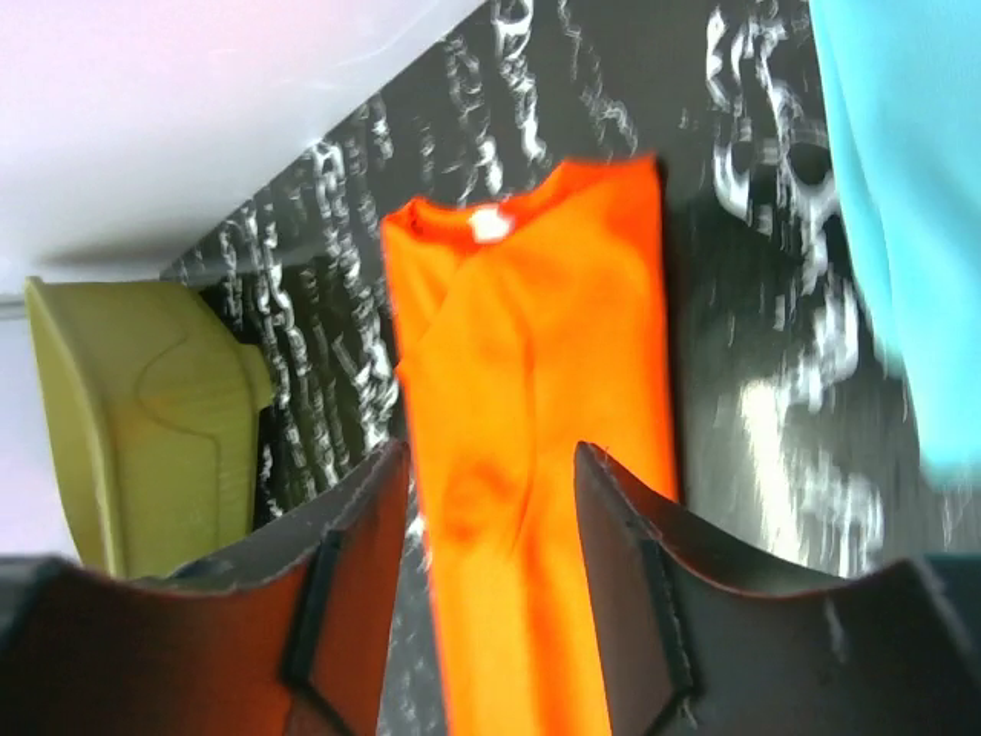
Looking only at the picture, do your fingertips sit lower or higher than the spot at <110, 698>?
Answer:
higher
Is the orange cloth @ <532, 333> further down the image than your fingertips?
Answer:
no
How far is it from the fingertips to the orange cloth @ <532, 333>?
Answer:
around 18.0 cm
